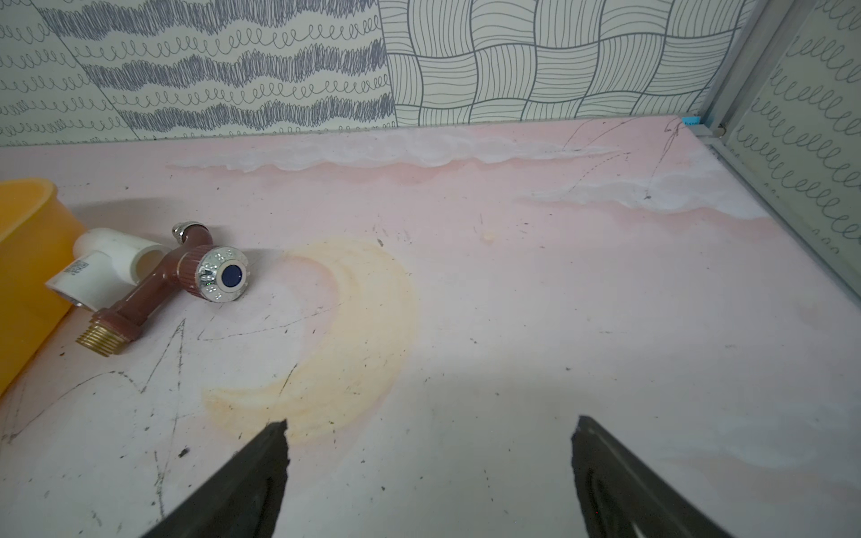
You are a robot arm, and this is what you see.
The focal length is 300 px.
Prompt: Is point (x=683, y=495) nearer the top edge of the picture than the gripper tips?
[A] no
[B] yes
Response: [A] no

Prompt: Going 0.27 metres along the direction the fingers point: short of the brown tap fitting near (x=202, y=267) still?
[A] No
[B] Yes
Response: [A] No

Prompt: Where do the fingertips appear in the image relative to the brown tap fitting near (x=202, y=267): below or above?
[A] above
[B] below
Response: [B] below

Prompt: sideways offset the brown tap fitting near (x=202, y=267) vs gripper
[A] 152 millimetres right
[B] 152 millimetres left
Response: [B] 152 millimetres left

